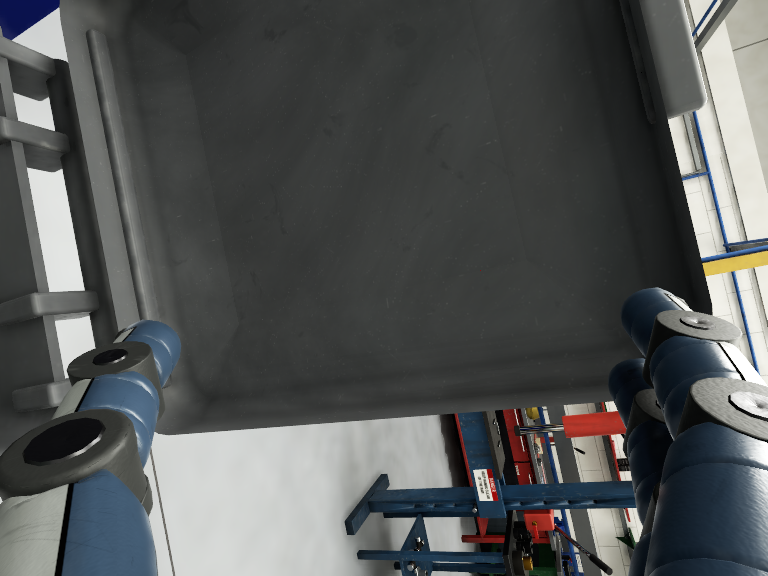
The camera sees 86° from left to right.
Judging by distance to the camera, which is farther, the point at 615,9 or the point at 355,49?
the point at 355,49

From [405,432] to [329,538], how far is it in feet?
4.452

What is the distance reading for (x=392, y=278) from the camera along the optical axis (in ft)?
1.189

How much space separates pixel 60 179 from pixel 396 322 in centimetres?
141.5

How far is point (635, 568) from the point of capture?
7.0cm

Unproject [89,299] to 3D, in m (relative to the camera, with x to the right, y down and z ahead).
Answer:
(-0.321, 0.013, 0.451)

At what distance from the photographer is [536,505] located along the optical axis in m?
2.172

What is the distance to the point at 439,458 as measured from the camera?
162.13 inches

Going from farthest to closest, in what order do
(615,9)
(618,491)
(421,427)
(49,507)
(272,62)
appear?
(421,427), (618,491), (272,62), (615,9), (49,507)

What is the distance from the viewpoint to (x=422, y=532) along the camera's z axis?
2.635 m

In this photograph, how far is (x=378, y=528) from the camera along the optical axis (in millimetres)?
2676

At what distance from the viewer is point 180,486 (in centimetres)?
143.9

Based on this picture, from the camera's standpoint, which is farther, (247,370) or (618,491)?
(618,491)

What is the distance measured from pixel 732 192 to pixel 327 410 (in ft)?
16.113

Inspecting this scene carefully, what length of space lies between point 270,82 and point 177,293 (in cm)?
24.6

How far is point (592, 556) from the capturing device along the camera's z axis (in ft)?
6.201

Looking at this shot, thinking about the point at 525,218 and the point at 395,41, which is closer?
the point at 525,218

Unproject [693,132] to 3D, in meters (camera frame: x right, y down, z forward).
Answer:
(2.948, -1.481, 3.948)

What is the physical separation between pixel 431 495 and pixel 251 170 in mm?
2437

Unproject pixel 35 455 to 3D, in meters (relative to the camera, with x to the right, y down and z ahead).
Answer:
(-0.059, 0.028, 0.070)

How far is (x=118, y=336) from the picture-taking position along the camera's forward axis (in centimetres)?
12.6

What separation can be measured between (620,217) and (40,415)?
0.546 meters

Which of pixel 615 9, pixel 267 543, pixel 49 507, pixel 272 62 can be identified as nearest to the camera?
pixel 49 507
